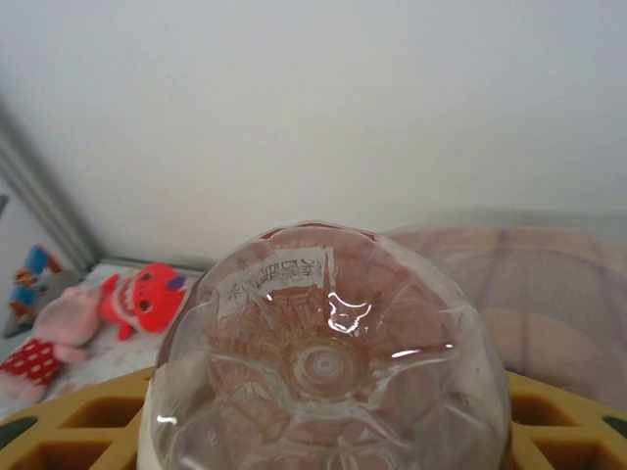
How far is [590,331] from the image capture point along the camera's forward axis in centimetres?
34.5

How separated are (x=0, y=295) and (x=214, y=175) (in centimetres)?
54.2

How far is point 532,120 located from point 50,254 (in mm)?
974

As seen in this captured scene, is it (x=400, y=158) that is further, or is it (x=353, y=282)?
(x=400, y=158)

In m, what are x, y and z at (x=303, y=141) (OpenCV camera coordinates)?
(-0.016, -0.132, 0.551)

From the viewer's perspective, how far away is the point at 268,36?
47.3cm

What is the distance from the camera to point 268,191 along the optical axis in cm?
64.0

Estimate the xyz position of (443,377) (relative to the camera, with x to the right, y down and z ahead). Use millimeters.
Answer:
(20, 23, 61)

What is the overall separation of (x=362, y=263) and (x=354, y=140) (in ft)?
1.534

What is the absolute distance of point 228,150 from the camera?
1.998 feet

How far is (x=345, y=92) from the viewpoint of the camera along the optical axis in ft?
1.577

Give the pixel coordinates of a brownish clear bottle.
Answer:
(323, 361)

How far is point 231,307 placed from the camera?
68mm

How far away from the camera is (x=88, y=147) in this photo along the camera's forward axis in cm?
73.0

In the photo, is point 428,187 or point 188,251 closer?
point 428,187

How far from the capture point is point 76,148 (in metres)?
0.745

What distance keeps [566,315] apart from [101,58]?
69.4 centimetres

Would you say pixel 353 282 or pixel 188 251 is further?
pixel 188 251
